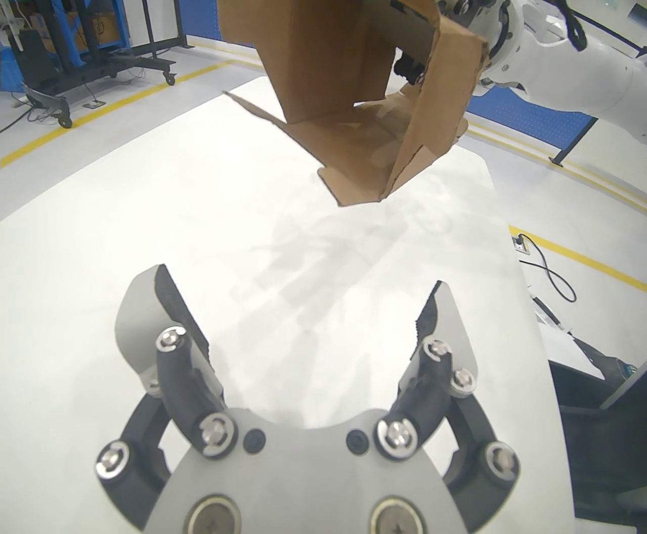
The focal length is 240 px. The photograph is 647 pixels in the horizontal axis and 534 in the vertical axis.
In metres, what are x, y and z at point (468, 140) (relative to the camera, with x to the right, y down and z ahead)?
(1.619, -1.332, 2.362)

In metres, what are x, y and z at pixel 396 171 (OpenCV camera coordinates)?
(0.047, -0.054, 0.130)

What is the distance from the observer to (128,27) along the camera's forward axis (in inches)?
79.91

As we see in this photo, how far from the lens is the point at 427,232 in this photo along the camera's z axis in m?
0.35

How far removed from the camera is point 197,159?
0.34 meters

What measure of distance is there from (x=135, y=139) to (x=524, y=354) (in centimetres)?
57.2

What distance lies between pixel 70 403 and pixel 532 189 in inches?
112.96

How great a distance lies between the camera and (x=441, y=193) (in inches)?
16.61

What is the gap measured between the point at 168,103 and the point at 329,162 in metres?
2.24

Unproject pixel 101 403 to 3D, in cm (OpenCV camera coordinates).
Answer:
(-14.2, 9.1, 15.6)

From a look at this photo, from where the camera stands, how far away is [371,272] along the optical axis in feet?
0.92

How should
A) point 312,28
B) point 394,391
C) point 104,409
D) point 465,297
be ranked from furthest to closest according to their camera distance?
point 465,297 > point 394,391 > point 104,409 > point 312,28

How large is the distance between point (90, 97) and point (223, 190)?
2.33 metres

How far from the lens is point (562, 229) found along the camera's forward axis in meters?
1.65

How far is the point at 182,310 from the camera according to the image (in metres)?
0.09

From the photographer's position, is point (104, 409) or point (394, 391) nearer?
point (104, 409)

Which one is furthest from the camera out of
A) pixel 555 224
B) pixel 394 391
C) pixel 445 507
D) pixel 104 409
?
pixel 555 224

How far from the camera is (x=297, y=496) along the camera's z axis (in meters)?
0.05

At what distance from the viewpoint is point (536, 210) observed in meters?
1.74

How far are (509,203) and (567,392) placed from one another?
1676mm

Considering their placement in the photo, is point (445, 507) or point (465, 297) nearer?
point (445, 507)

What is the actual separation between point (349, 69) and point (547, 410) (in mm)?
354

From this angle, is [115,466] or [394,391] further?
[394,391]
